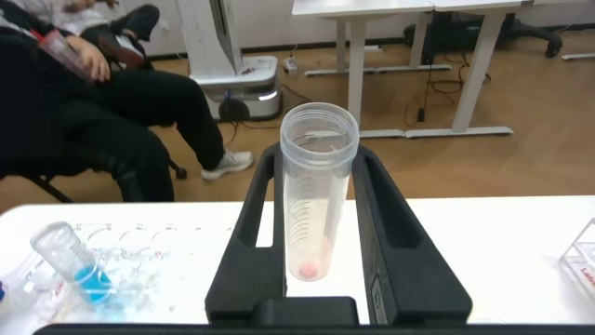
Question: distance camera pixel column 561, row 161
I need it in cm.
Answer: I'd estimate 147.7 cm.

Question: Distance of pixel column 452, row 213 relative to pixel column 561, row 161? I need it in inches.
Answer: Roughly 62.0 in in a straight line.

